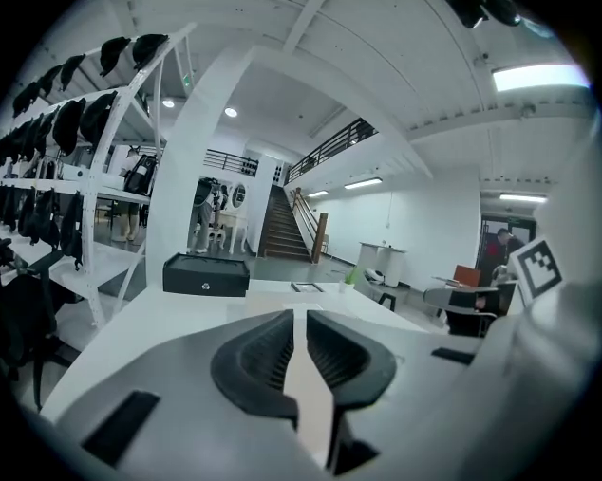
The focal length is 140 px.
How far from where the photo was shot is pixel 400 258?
2.509 m

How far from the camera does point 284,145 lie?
6117 millimetres

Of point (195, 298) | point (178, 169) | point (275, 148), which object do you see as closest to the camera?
point (195, 298)

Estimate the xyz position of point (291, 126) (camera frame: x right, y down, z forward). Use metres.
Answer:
(-0.419, -5.502, 5.849)

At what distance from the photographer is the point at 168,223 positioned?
724 mm

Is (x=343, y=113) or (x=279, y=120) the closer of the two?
(x=343, y=113)

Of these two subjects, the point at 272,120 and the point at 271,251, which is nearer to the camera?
the point at 271,251

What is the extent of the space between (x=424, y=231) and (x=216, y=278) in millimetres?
3417

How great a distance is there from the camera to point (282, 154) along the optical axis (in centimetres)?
655.1

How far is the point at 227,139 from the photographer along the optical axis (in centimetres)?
522.5

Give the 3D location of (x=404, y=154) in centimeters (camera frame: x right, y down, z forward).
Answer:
(201.4, -169.1, 220.9)

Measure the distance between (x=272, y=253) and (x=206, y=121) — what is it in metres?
2.790

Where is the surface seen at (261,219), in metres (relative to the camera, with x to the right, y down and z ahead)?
(-0.819, -0.436, 2.906)

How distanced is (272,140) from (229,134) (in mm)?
2031

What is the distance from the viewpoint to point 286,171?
283.78 inches

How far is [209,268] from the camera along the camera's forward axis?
1.228 feet

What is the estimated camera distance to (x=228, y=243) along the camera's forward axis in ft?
10.122

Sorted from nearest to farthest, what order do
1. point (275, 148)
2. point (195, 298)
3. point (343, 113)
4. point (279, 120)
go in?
point (195, 298) < point (343, 113) < point (279, 120) < point (275, 148)

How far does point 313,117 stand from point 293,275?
669.3cm

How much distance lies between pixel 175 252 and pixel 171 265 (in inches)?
28.05

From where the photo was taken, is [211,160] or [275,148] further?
[275,148]

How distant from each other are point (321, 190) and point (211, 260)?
17.415 feet

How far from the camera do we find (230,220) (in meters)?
2.710
